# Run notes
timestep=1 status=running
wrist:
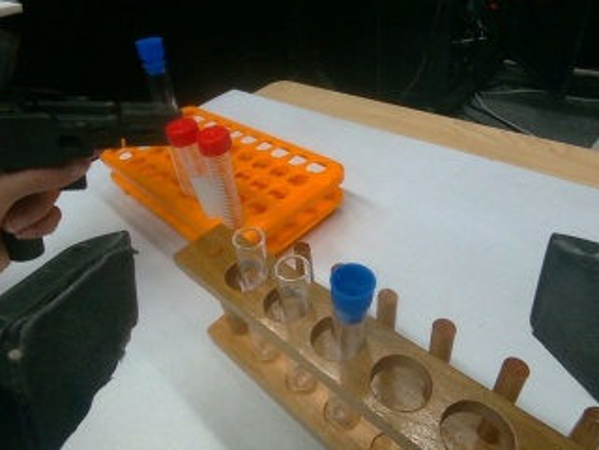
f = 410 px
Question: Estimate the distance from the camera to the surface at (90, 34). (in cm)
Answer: ~94.6 centimetres

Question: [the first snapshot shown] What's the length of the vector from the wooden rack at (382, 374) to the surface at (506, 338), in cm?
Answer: ~13.1 centimetres

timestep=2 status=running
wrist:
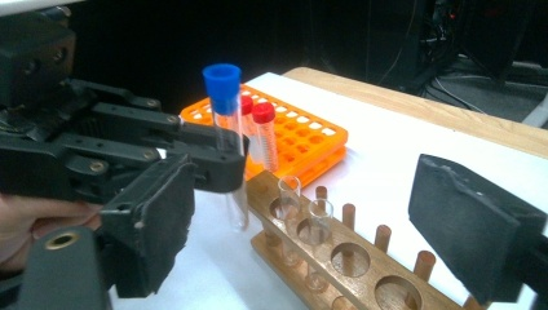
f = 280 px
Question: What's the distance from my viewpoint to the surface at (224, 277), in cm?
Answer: ~26.3 centimetres

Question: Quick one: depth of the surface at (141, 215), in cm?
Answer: ~6.3 centimetres

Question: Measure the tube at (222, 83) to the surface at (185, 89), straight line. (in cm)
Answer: ~106.2 centimetres

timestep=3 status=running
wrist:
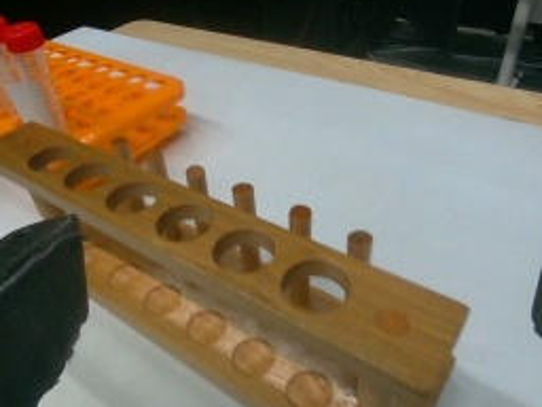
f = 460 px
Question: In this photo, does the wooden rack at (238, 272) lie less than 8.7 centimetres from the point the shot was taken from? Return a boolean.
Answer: false

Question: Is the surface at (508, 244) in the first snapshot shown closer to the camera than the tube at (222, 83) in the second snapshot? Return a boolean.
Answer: false

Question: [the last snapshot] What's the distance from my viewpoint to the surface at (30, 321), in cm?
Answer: ~6.8 centimetres

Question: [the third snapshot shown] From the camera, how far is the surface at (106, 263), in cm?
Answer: ~26.1 centimetres

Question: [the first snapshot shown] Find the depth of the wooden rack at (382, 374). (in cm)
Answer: ~16.3 centimetres

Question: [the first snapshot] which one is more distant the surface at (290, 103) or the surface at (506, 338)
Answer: the surface at (290, 103)

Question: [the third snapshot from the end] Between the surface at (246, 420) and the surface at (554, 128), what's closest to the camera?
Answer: the surface at (246, 420)

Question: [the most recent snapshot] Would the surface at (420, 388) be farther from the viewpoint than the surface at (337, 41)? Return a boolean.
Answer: false

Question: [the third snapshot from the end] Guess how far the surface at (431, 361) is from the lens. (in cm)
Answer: ~15.7 centimetres

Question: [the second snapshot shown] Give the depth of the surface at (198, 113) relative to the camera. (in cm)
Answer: ~43.7 centimetres

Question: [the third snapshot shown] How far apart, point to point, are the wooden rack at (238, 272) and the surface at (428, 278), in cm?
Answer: ~14.2 centimetres

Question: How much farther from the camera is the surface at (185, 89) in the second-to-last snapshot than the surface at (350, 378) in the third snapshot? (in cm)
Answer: 90.7 centimetres

